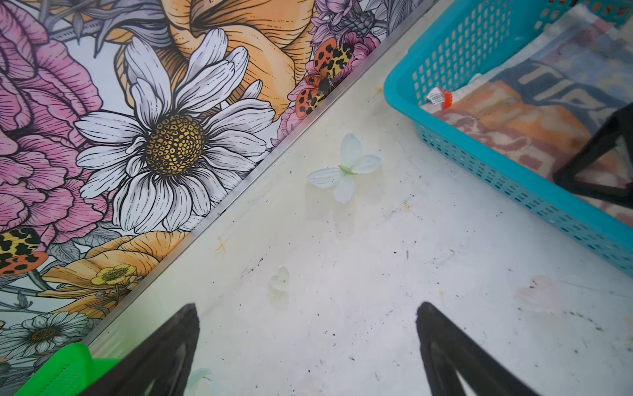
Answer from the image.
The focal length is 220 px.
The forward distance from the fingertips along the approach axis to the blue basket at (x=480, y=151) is 12.2 cm.
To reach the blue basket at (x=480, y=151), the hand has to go right.
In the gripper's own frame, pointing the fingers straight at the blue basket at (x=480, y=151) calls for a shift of 15.0 cm right and 3.0 cm up.
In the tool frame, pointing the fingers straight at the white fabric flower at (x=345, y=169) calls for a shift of 6.3 cm right and 4.3 cm down.
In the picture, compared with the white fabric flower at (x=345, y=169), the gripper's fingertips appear lower.
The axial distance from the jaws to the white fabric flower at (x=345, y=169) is 27.0 cm.
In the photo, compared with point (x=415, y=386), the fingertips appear higher.
